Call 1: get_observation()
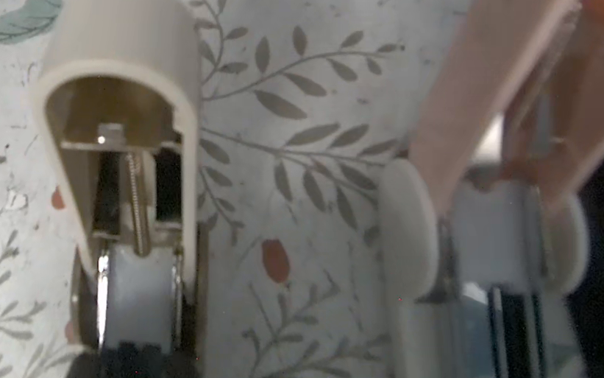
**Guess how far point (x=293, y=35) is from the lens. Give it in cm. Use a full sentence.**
The distance from the camera to point (x=293, y=35) comes out to 12.8cm.

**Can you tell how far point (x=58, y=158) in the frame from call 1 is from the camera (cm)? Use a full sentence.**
The camera sees point (x=58, y=158) in the frame from call 1 at a depth of 6.1cm.

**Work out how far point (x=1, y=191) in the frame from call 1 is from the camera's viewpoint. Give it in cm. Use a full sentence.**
Seen from the camera, point (x=1, y=191) in the frame from call 1 lies at a depth of 11.4cm.

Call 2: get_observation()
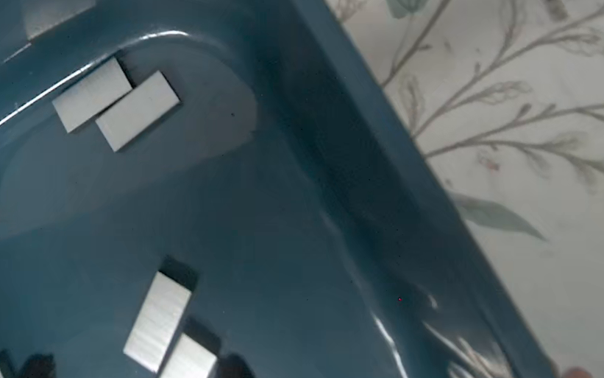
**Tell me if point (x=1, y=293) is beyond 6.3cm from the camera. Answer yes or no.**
yes

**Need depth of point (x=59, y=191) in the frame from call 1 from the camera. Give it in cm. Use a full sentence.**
From the lens, point (x=59, y=191) in the frame from call 1 is about 11.7cm away.

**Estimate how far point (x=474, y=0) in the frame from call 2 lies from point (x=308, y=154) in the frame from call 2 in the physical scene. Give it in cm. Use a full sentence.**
The direct distance between point (x=308, y=154) in the frame from call 2 and point (x=474, y=0) in the frame from call 2 works out to 6.6cm.

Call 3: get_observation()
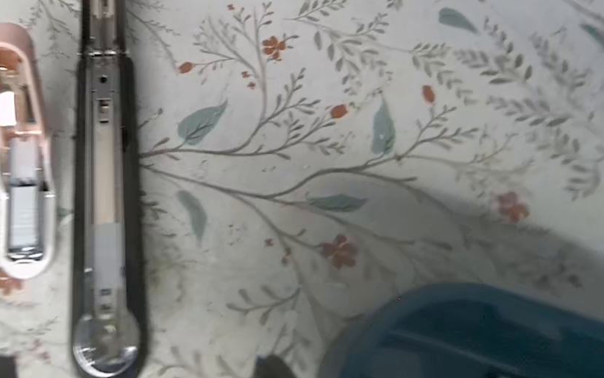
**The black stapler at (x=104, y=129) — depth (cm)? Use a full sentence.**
From the lens, the black stapler at (x=104, y=129) is about 21.8cm away.

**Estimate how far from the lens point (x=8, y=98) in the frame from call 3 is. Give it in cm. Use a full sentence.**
The distance from the camera to point (x=8, y=98) in the frame from call 3 comes out to 19.5cm.

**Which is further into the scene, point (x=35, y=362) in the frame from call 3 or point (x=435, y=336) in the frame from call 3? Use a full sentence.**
Between point (x=35, y=362) in the frame from call 3 and point (x=435, y=336) in the frame from call 3, the greater distance from the camera belongs to point (x=435, y=336) in the frame from call 3.

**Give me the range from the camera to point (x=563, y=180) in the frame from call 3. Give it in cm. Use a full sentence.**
The z-distance from the camera to point (x=563, y=180) in the frame from call 3 is 31.1cm.

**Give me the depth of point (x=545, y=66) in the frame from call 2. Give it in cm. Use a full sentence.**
Point (x=545, y=66) in the frame from call 2 sits 16.9cm from the camera.

